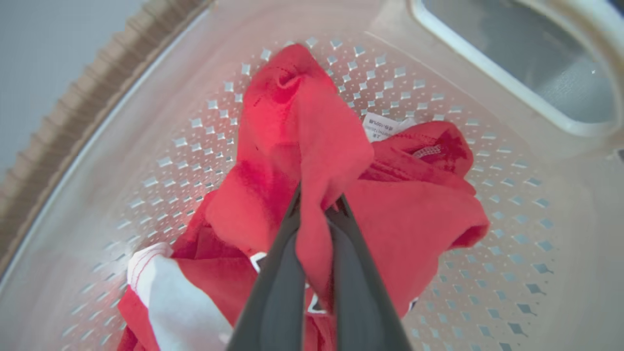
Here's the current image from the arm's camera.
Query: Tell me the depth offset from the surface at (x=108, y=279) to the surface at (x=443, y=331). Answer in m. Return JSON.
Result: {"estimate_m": 0.039}
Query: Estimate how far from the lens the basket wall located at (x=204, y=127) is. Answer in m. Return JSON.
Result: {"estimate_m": 0.133}
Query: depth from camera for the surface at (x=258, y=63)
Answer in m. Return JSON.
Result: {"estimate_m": 0.130}
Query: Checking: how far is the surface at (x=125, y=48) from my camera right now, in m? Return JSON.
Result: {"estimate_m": 0.079}
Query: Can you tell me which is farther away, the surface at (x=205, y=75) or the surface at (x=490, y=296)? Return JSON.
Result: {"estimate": "surface at (x=490, y=296)"}
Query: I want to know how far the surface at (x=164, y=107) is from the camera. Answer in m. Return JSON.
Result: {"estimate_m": 0.106}
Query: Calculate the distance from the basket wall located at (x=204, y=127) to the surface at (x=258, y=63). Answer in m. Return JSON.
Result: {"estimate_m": 0.046}
